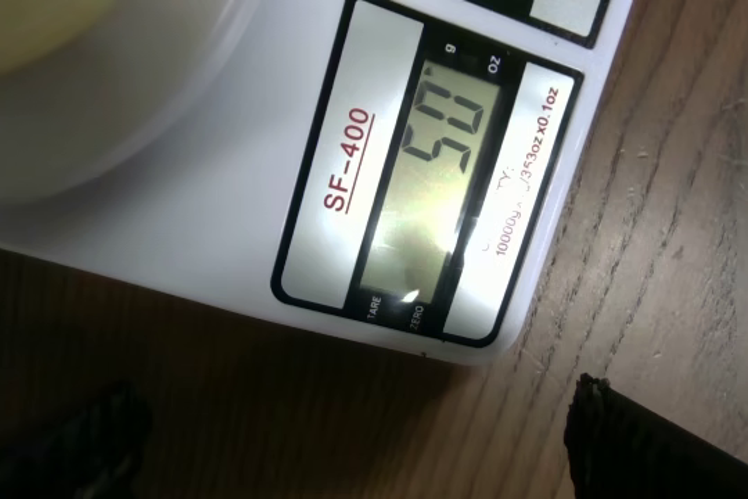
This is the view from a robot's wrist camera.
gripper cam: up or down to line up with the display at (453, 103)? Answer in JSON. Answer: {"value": "up"}
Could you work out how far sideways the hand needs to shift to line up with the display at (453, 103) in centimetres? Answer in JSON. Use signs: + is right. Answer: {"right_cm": 2.1}
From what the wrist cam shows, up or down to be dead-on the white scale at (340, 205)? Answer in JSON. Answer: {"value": "up"}
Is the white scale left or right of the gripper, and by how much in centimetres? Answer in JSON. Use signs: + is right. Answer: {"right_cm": -0.4}
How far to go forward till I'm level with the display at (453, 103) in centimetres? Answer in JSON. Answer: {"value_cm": 3.3}
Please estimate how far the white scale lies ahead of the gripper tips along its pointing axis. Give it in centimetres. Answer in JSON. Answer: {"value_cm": 2.3}
